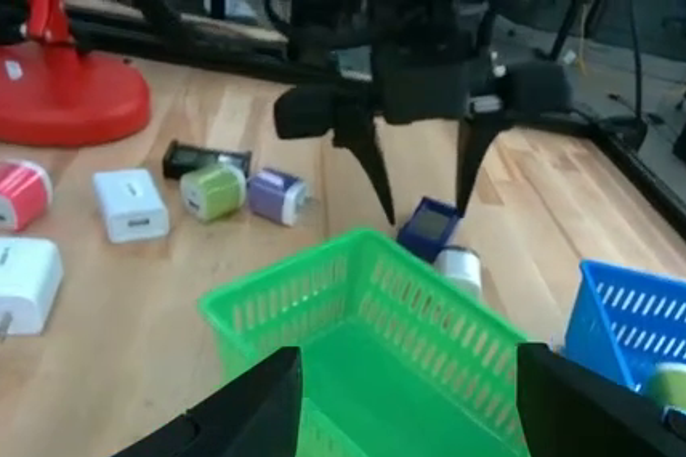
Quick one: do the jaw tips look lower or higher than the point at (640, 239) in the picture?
Lower
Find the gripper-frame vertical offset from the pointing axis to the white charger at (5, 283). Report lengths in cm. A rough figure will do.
3 cm down
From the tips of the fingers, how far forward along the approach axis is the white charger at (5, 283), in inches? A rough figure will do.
About 5 in
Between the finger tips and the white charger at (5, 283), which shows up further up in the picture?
The white charger at (5, 283)
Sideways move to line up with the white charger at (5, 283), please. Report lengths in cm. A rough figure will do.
18 cm left
